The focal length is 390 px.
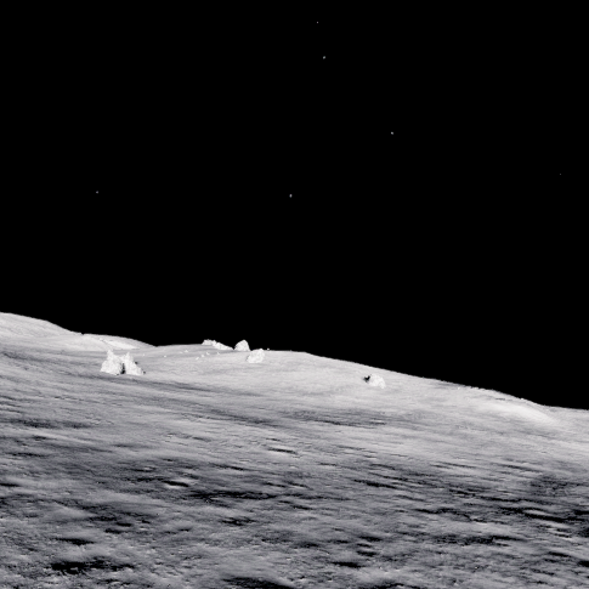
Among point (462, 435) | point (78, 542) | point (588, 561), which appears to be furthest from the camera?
point (462, 435)

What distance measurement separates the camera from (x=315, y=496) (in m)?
13.2

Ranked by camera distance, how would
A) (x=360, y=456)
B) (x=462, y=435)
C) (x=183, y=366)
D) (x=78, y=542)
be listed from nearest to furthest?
(x=78, y=542) → (x=360, y=456) → (x=462, y=435) → (x=183, y=366)

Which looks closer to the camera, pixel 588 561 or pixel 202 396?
pixel 588 561

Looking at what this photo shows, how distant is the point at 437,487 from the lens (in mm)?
17111

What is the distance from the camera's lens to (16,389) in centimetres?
2908

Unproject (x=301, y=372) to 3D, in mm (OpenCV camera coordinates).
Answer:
(1406, 15577, 73036)

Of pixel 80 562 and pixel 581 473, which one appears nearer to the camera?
pixel 80 562

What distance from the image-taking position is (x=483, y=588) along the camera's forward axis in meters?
8.06

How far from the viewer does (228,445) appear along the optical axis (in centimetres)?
2011

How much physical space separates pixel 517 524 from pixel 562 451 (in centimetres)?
3516

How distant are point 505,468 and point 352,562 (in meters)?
22.2

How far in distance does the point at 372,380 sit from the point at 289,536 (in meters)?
63.4

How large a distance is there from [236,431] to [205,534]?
16020 millimetres

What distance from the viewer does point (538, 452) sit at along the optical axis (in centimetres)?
3660

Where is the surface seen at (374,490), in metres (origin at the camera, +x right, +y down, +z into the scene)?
(3.22, 8.02, 15.13)

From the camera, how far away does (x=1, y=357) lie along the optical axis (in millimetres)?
49214

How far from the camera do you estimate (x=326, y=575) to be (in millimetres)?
7705

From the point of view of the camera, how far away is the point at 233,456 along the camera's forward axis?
17736mm

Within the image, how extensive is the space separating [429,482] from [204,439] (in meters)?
11.7

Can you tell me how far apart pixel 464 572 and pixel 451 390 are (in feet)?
229

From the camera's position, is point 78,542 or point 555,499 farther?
point 555,499

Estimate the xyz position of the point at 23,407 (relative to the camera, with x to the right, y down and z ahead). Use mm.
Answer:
(-15967, 6909, 22613)
